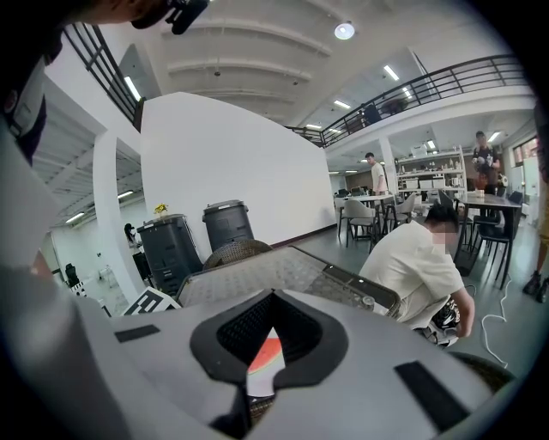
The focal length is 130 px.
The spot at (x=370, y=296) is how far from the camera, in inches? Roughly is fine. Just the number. 10
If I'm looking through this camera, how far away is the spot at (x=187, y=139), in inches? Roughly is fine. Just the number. 63
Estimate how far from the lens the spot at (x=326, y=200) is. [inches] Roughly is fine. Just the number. 112
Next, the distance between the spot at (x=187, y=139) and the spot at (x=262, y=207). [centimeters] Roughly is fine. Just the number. 169
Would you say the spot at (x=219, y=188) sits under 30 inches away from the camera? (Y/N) N
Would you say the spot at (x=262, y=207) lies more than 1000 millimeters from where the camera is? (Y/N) Y
